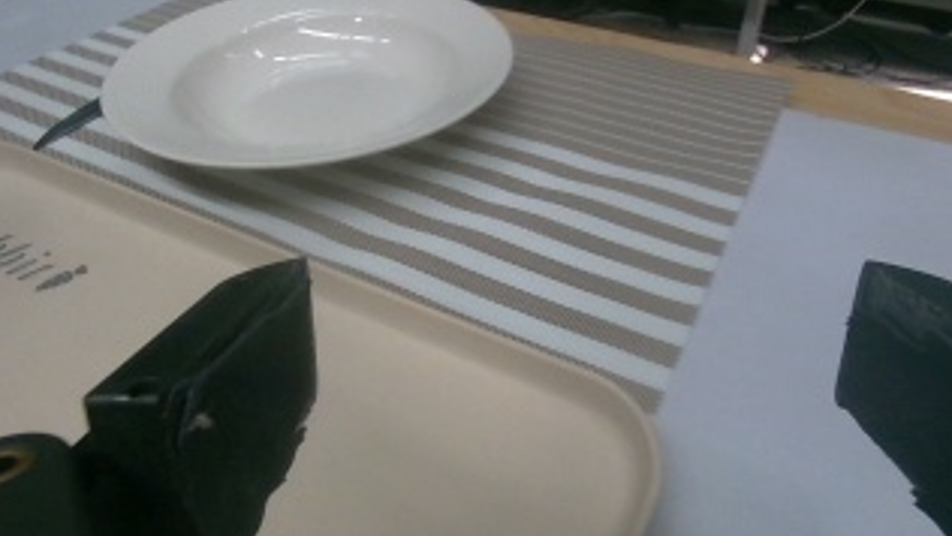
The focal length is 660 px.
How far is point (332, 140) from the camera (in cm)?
34.2
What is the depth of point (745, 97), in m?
0.387
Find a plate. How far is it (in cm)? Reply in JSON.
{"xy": [305, 73], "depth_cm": 39.7}
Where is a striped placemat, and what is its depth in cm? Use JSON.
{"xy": [546, 218], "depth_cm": 30.3}
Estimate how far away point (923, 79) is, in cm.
164.9
